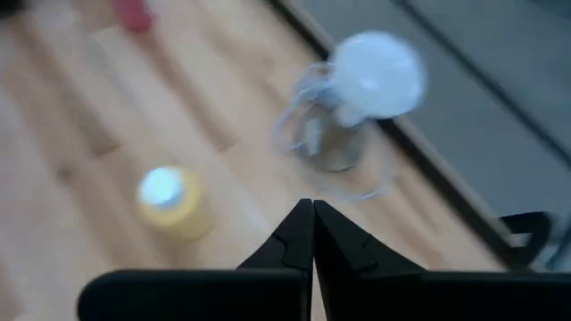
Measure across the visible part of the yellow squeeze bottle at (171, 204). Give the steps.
True size ≈ 5.0 cm
Endpoints: (140, 212), (202, 197)
Size in the image = √((202 − 140)² + (212 − 197)²) = 64 px
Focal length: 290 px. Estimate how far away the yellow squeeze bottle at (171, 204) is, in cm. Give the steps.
Depth = focal length × true size / size in the image = 290 × 5.0 / 64 = 22.7 cm
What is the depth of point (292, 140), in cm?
42.3
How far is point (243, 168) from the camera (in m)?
0.398
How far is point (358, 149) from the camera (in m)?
0.419
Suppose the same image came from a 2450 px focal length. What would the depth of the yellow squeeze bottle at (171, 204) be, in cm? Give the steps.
Depth = focal length × true size / size in the image = 2450 × 5.0 / 64 = 191.4 cm
